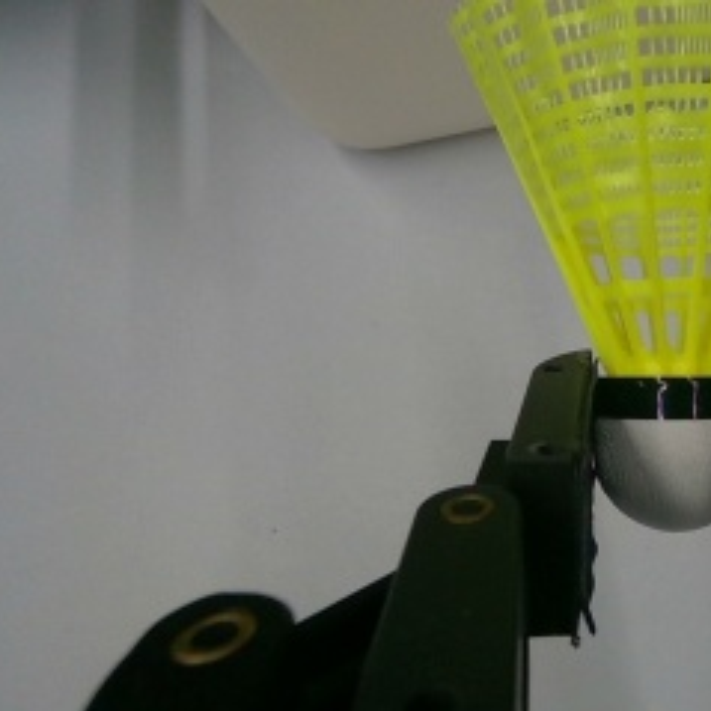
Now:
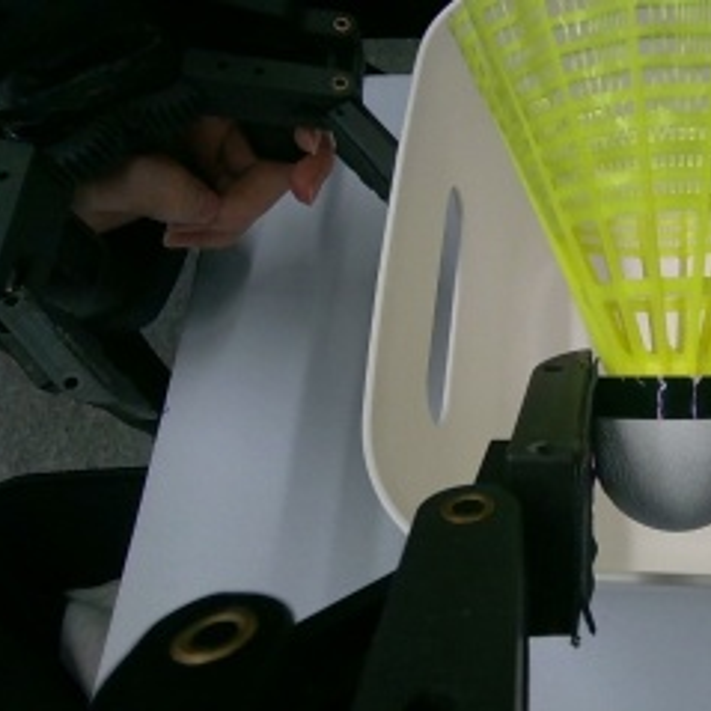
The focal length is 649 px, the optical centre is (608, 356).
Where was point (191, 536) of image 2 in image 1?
out of view
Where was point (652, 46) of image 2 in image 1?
moved
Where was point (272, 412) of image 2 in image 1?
[44, 85]
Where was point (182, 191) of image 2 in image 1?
out of view
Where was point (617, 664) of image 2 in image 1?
[461, 225]
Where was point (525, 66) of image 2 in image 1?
moved
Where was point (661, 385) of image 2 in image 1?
moved
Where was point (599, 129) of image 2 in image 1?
moved
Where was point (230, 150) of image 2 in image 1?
out of view
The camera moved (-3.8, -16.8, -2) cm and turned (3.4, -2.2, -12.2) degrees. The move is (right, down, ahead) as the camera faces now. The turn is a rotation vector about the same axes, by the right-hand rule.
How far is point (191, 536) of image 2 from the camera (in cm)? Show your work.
Match in image 1: out of view, so can't triangulate
Depth by eye ≈ 28.1 cm
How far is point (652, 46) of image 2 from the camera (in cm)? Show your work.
Match in image 1: it moved, so can't triangulate
Depth by eye ≈ 6.9 cm
